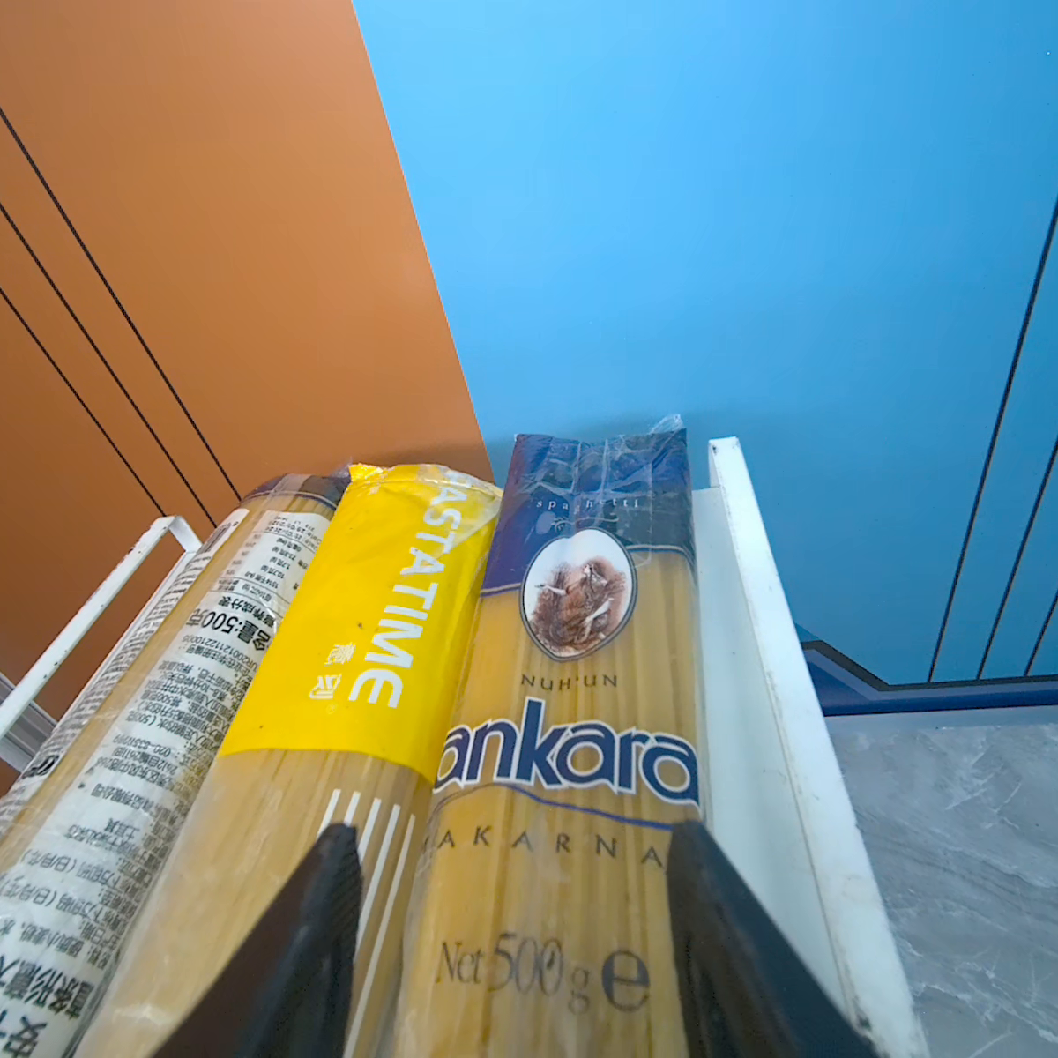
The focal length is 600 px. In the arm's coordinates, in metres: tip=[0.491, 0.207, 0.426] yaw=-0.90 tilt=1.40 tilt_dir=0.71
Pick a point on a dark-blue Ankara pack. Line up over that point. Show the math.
Dark-blue Ankara pack: at (576, 733)
Going straight down, the gripper lands at: (570, 960)
Offset right in the picture ≈ 0.006 m
Offset up in the picture ≈ 0.049 m
Picture right, in the arm's axes = (cos(yaw), sin(yaw)) = (cos(-0.90), sin(-0.90)) = (0.622, -0.783)
Picture up, in the arm's axes = (-sin(yaw), cos(yaw)) = (0.783, 0.622)
Move = offset right · picture right + offset up · picture up = 0.006 · (0.622, -0.783) + 0.049 · (0.783, 0.622) = (0.042, 0.026) m
Goal = tip + move = (0.491, 0.207) + (0.042, 0.026) = (0.533, 0.233) m
Length of the move = √(0.042² + 0.026²) = 0.049 m
Lined up already (within 0.02 m)? 0.049 ≥ 0.02, so no
